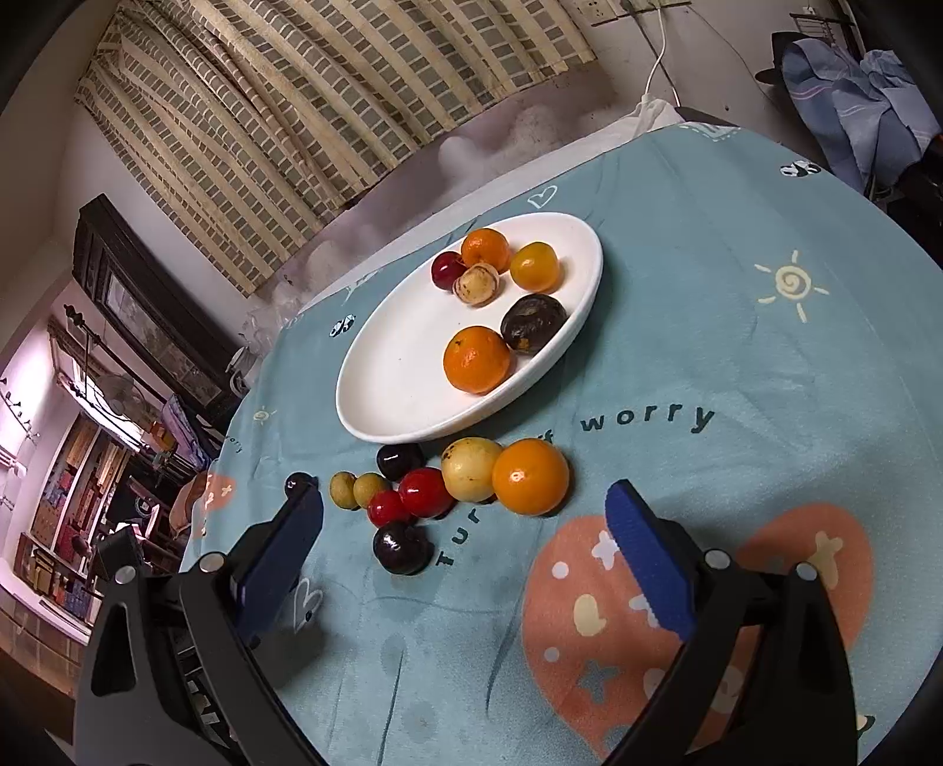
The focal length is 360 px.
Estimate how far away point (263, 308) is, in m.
1.29
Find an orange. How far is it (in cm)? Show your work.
Position in the image: (531, 472)
Edges: (492, 476), (569, 476)
Apparent size = 569 - 492 = 77 px
Physical size: about 3.6 cm
Depth = focal length * physical size / apparent size = 360 * 3.6 / 77 = 16.8 cm
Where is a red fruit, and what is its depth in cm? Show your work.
Position in the image: (424, 493)
Edges: (413, 470), (435, 516)
Apparent size = sqrt((435 - 413)^2 + (516 - 470)^2) = 51 px
Physical size: about 3.0 cm
Depth = focal length * physical size / apparent size = 360 * 3.0 / 51 = 21.2 cm
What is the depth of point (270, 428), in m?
0.45
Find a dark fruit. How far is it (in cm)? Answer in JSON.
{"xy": [528, 325], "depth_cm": 22.0}
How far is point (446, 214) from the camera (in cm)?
57.1
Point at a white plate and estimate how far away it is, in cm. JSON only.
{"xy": [398, 395], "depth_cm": 30.8}
